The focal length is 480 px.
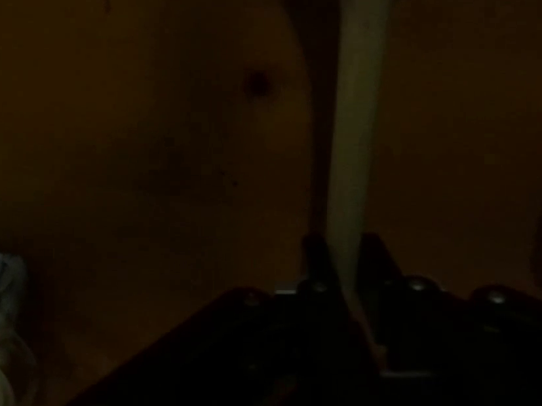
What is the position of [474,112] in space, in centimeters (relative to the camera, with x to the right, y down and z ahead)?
(7.9, -3.5, 19.0)

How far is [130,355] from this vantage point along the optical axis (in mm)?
236

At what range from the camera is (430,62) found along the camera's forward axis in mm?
180

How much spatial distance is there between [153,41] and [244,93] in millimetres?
38

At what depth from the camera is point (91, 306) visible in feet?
0.729

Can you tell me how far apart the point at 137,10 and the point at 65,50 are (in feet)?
0.100

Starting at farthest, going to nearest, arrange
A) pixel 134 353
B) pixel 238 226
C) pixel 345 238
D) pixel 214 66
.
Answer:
pixel 134 353
pixel 238 226
pixel 214 66
pixel 345 238

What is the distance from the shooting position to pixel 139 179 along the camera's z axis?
19.5 cm

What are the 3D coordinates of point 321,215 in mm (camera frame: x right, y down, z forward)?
(22, 6, 207)

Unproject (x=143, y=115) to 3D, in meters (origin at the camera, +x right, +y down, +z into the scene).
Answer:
(-0.049, -0.034, 0.183)

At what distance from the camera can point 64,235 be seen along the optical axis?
0.205 meters

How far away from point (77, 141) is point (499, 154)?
16.9 cm

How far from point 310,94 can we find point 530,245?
123 millimetres

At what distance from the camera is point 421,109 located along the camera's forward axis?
188mm

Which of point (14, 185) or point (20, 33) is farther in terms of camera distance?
point (14, 185)

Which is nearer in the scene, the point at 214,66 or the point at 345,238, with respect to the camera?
the point at 345,238

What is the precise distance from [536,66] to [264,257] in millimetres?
131

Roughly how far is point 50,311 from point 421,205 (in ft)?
0.575

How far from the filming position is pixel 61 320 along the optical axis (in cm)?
22.5

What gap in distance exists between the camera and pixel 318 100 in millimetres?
184

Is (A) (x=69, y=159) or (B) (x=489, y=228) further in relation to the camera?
(B) (x=489, y=228)

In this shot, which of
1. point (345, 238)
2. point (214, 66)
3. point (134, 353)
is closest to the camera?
point (345, 238)

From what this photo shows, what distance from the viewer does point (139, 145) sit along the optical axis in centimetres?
18.9
